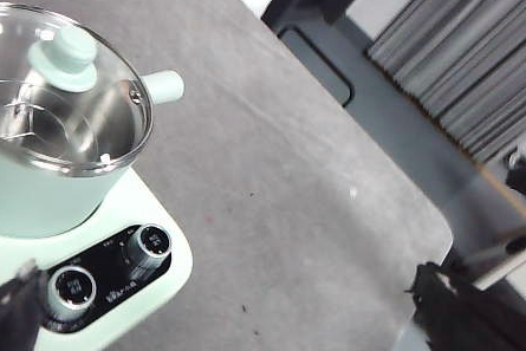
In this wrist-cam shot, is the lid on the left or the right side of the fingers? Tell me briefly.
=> Looks like left.
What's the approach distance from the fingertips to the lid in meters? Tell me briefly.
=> About 0.261 m, forward only.
